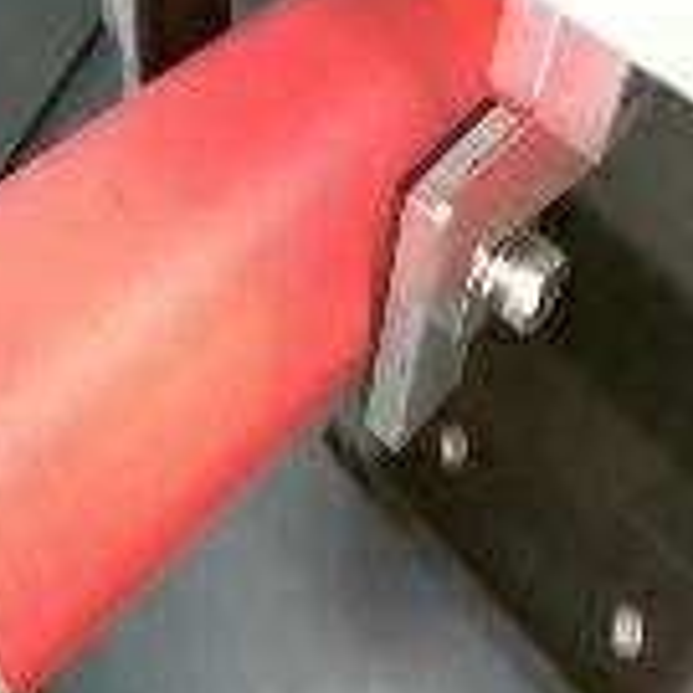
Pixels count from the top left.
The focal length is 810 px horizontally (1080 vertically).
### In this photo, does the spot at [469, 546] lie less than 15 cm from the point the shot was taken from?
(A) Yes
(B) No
(B) No

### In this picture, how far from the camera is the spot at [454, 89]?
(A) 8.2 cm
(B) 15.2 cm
(B) 15.2 cm

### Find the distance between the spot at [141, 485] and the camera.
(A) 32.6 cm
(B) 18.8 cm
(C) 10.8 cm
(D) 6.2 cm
(C) 10.8 cm

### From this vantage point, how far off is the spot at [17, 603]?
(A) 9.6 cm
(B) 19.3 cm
(A) 9.6 cm

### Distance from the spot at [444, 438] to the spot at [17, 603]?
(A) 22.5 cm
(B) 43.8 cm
(A) 22.5 cm

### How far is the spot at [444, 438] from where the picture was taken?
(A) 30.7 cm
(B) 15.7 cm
(A) 30.7 cm

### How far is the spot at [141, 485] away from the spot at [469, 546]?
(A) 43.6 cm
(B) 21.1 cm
(B) 21.1 cm

